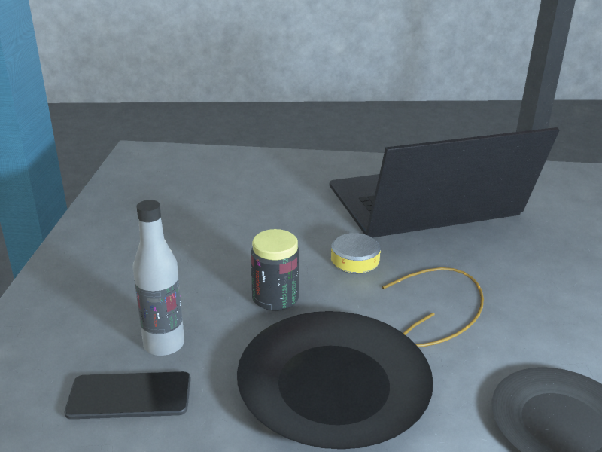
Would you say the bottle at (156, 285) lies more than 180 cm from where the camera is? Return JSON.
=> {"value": false}
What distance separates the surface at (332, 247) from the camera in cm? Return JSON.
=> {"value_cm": 117.8}
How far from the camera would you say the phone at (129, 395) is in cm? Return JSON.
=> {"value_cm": 90.5}
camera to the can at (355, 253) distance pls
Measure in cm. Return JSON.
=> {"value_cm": 115.9}
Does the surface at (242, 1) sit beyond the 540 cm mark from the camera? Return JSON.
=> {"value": false}
